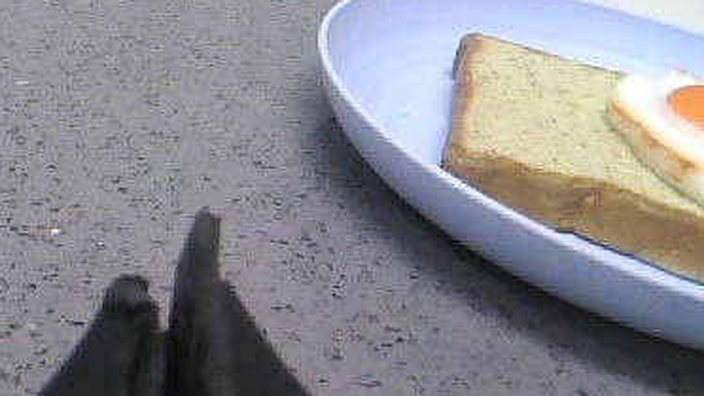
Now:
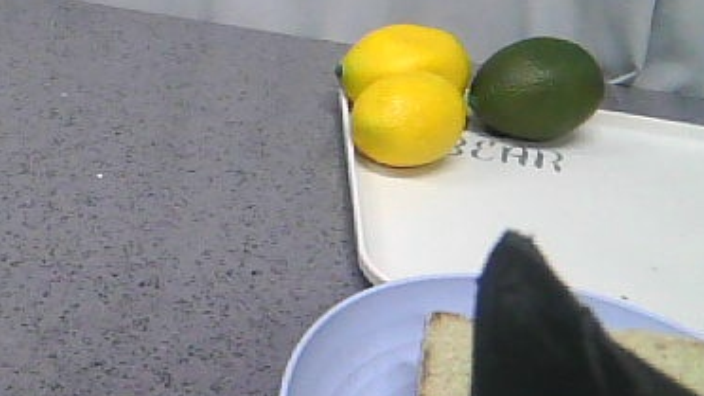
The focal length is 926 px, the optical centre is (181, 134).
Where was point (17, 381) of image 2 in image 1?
[49, 38]
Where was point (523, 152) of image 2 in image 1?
out of view
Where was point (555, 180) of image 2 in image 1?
out of view
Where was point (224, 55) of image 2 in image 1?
out of view
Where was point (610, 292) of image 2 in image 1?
[633, 44]
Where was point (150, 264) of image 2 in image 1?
out of view
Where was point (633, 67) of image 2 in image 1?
out of view
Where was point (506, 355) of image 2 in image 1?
on the gripper
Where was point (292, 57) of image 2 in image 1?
out of view
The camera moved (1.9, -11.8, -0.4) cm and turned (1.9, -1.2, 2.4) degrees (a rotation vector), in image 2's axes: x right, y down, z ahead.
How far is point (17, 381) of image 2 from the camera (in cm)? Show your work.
Match in image 1: (49, 38)
Lens distortion: small
With the camera's turn undone = (49, 38) rotated by (-1.9, 1.2, -2.4) degrees = (66, 74)
Disparity in y = 74 - 381 = -307 px
Pixels from centre = 74 - 134 = -60 px
Depth = (focal length * move down - pixels from centre * move ahead) / disparity = (926 * (-11.8) - (-60) * (-0.4)) / (-307) = (-10926.8 - 24) / (-307) = -10950.8 / (-307) = 35.7 cm
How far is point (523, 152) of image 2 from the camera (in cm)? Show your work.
Match in image 1: out of view, so can't triangulate
Depth by eye: about 60.0 cm
